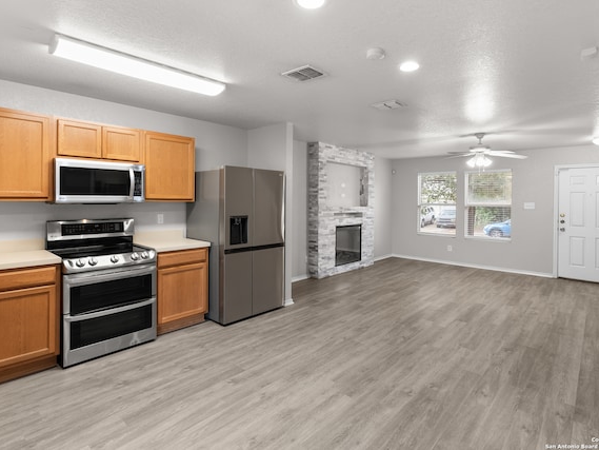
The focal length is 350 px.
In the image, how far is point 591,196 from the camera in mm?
6069

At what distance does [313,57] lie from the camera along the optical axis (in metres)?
2.58

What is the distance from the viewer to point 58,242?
11.0 feet

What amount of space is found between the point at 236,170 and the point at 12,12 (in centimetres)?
227

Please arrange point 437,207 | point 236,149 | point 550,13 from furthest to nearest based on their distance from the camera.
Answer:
point 437,207 → point 236,149 → point 550,13

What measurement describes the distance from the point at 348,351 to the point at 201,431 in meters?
1.57

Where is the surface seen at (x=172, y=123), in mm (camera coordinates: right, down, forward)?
(-1566, -1243, 4275)

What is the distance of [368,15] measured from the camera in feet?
6.54

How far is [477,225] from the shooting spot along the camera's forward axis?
7.45 meters

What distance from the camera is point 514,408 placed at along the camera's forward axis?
94.9 inches

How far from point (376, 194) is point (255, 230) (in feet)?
15.0

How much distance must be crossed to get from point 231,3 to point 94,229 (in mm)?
2711

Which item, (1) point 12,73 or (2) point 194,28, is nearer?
(2) point 194,28

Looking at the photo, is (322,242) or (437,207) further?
(437,207)

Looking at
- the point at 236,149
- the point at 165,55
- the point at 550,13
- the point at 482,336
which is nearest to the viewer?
the point at 550,13

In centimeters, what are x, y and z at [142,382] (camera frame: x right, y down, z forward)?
(-122, 122, 271)

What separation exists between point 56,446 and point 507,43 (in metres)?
3.73

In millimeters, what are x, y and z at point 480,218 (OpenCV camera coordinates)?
(3849, -135, 7396)

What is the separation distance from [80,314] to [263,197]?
88.7 inches

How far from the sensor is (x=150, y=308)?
344cm

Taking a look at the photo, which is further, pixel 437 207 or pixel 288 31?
pixel 437 207

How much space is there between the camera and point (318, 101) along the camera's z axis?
3.68 meters

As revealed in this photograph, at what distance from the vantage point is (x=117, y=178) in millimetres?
3435
